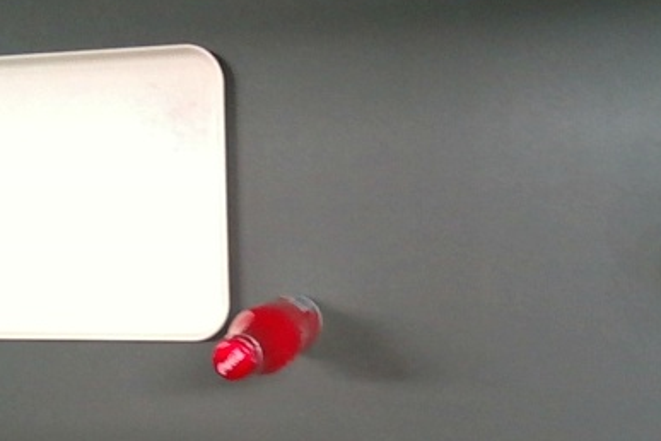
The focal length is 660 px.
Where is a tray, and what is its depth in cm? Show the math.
Pixel: (41, 192)
Endpoints: (34, 56), (45, 337)
Size in pixels = √((45 - 34)² + (337 - 56)²) = 281 px
Real size ≈ 26.7 cm
Depth = focal length × real size / size in pixels = 660 × 26.7 / 281 = 62.7 cm
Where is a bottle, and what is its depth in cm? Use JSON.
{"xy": [265, 337], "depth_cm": 45.7}
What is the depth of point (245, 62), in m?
0.59
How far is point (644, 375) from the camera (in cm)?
56.7
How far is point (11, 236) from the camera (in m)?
0.63
